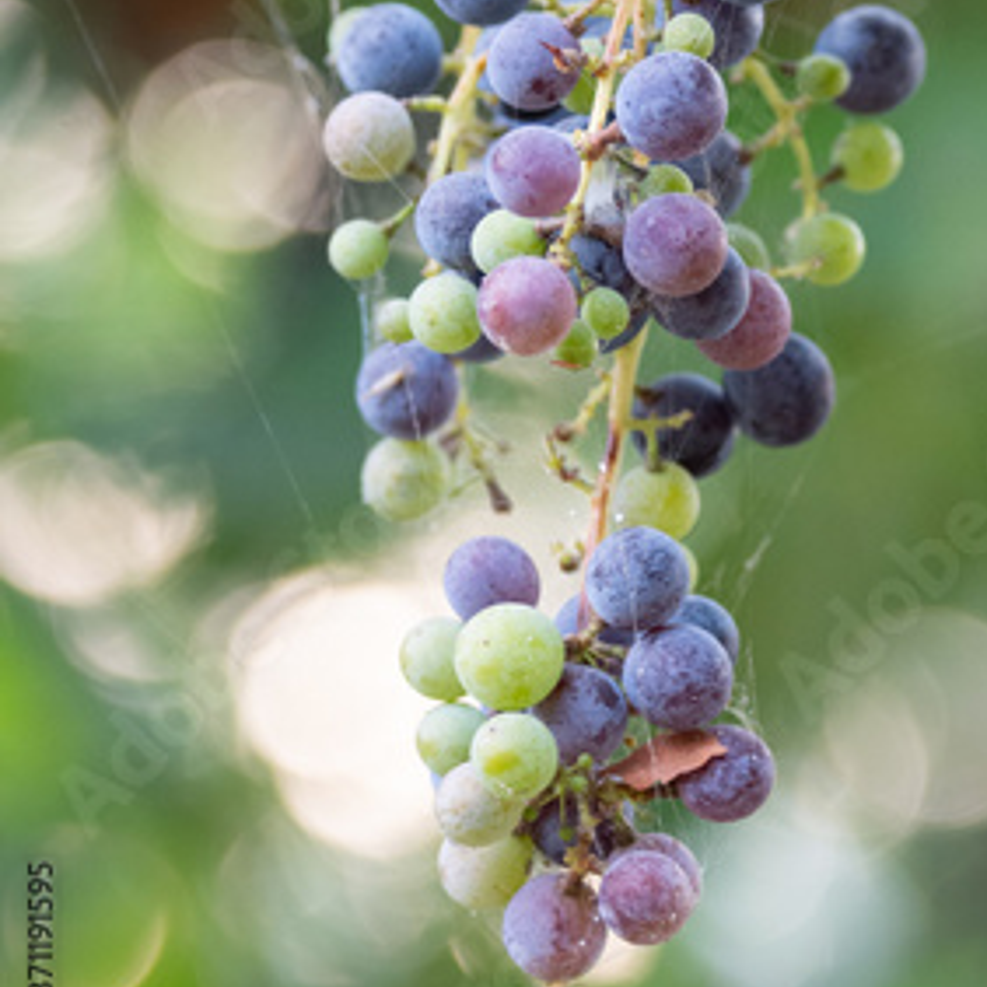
[request] Tell me how wide the purple grape at <554, 929> is.
[reply] 1.3 cm.
[request] the depth at the brown withered leaf?
(1) 30.8 cm
(2) 56.3 cm
(3) 102.9 cm
(4) 188.0 cm
[reply] 1
[request] What is the distance between the green grape at <509, 656> and the brown withered leaf at <666, 761>, measured point to point?
[reply] 2.9 cm.
[request] How wide does the brown withered leaf measure?
[reply] 0.6 cm.
[request] What width must the gripper clear to close on the green grape at <509, 656>?
[reply] 1.3 cm.
